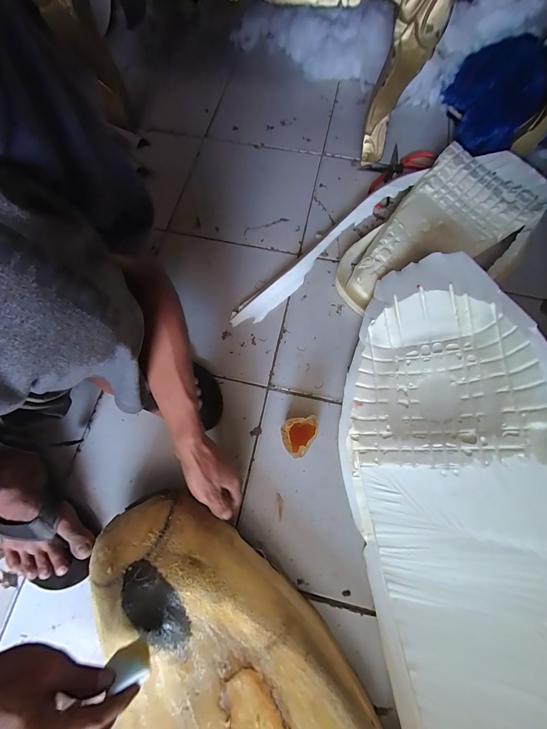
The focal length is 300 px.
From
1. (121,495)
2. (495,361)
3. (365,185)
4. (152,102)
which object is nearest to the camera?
(495,361)

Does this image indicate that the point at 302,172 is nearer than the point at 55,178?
No

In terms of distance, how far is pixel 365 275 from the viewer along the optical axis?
0.595m

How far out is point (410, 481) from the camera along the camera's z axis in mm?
441

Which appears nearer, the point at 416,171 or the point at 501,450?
the point at 501,450

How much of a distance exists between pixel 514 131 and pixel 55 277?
1009 mm

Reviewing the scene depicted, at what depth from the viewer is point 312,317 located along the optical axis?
0.598m

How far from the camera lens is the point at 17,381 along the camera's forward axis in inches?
6.80

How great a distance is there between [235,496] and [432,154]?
34.53 inches

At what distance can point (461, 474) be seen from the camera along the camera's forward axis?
40.9 centimetres

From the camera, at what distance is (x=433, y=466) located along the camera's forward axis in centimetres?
42.9

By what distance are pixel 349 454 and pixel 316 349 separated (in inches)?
7.86

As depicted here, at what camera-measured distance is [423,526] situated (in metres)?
0.423

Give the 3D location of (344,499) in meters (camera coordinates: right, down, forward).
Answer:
(0.116, 0.221, 0.493)

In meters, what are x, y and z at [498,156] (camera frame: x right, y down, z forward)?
(0.524, -0.485, 0.703)

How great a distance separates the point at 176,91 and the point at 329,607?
132.6 centimetres

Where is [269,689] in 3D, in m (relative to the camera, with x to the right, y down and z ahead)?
(-0.005, 0.389, 0.360)

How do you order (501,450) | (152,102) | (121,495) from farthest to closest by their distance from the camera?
(152,102) → (121,495) → (501,450)

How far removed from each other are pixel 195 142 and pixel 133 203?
2.187ft

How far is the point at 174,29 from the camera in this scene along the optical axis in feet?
2.781

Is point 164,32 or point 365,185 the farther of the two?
point 164,32

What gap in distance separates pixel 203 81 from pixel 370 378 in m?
1.000

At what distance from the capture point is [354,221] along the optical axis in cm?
64.6
